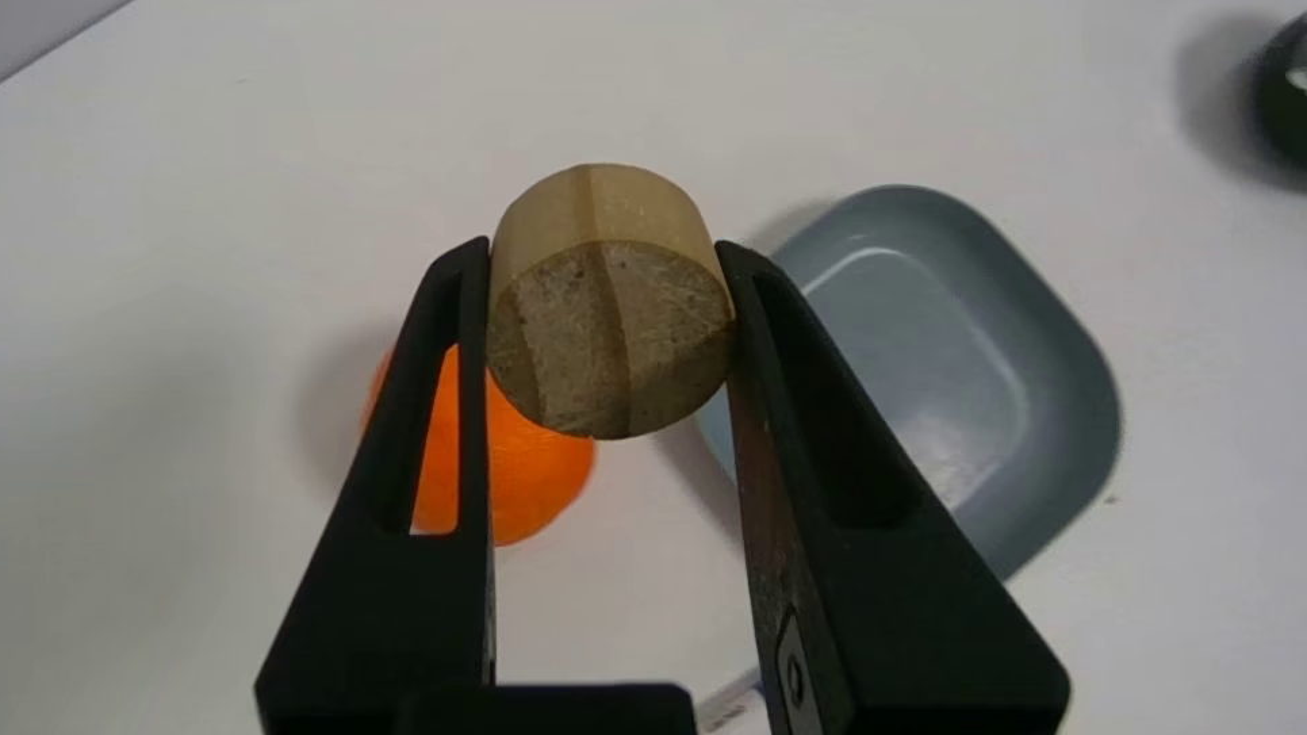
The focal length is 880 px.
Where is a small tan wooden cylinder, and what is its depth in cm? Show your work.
Position in the image: (609, 329)
Endpoints: (605, 438), (618, 166)
Span in the image = sqrt((618 - 605)^2 + (438 - 166)^2) = 272 px
Physical span ≈ 3.6 cm
Distance = focal length * physical span / span in the image = 880 * 3.6 / 272 = 11.6 cm
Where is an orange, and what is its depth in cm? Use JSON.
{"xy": [543, 462], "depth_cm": 25.0}
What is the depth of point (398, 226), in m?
0.33
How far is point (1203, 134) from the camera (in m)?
0.35
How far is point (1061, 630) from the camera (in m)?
0.30
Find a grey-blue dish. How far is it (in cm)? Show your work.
Position in the image: (969, 349)
Endpoints: (856, 195), (1080, 509)
Span in the image = sqrt((1080 - 856)^2 + (509 - 195)^2) = 386 px
Physical span ≈ 13.3 cm
Distance = focal length * physical span / span in the image = 880 * 13.3 / 386 = 30.3 cm
